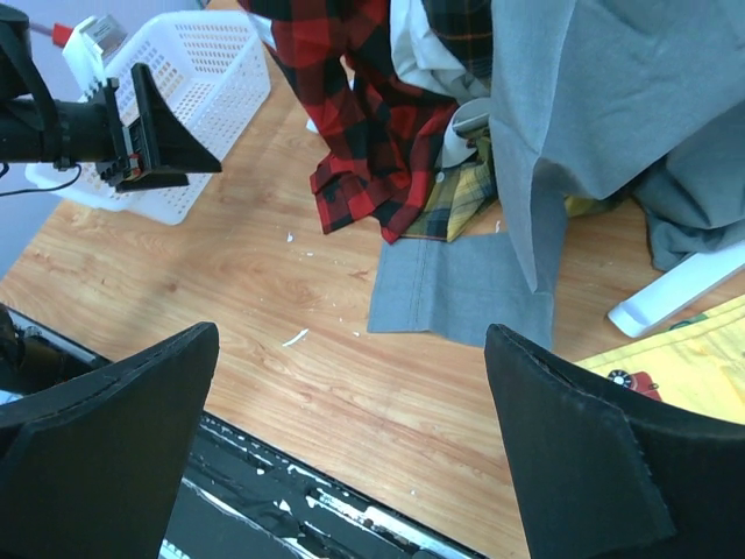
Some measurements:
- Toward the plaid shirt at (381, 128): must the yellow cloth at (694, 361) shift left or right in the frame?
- left
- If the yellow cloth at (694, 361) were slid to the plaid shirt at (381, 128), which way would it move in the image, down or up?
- up
